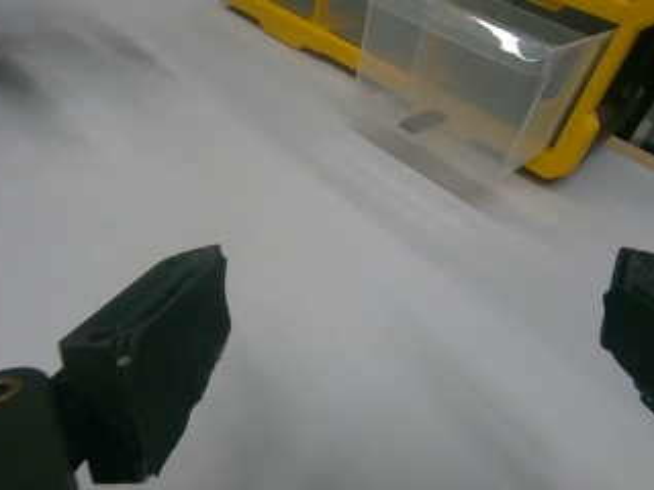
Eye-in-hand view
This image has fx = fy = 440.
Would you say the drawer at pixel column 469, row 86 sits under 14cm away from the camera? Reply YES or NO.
NO
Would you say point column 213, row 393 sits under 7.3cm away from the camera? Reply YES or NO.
NO
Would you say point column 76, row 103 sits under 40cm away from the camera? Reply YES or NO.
YES
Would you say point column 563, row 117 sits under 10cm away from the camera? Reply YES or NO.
NO
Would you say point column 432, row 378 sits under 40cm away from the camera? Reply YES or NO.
YES
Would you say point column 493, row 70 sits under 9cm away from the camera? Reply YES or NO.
NO
